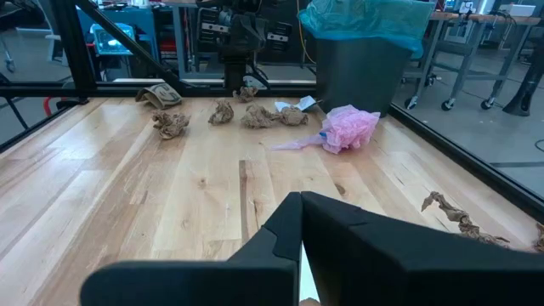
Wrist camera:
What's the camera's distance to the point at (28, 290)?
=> 23.2 centimeters
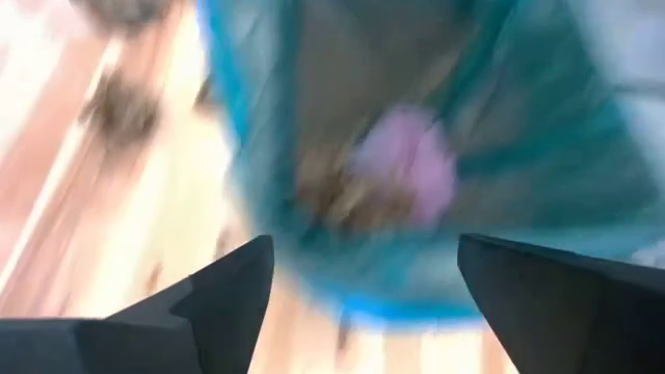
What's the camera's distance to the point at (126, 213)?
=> 33.6 centimeters
